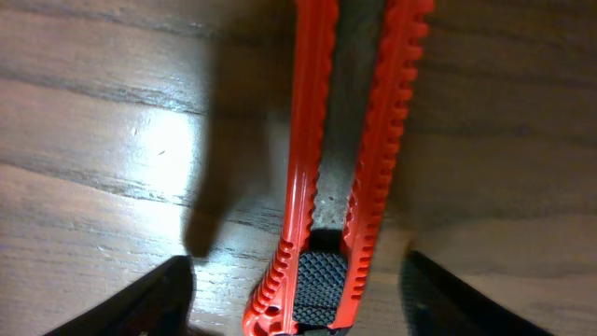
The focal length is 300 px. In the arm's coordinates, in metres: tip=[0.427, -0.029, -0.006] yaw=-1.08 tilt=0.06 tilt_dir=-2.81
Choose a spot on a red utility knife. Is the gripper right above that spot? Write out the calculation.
Red utility knife: pixel (305, 299)
Where the gripper would land: (295, 277)
Error right in the picture ≈ 0.003 m
Error up in the picture ≈ -0.003 m
Picture right, in the arm's axes = (cos(yaw), sin(yaw)) = (cos(-1.08), sin(-1.08)) = (0.471, -0.882)
Picture up, in the arm's axes = (-sin(yaw), cos(yaw)) = (0.882, 0.471)
Move = error right · picture right + error up · picture up = 0.003 · (0.471, -0.882) + (-0.003) · (0.882, 0.471) = (-0.001, -0.004) m
Goal = tip + move = (0.427, -0.029) + (-0.001, -0.004) = (0.426, -0.033) m
Distance to move = √((-0.001)² + (-0.004)²) = 0.004 m
Lined up (within 0.02 m)? 0.004 < 0.02, so yes
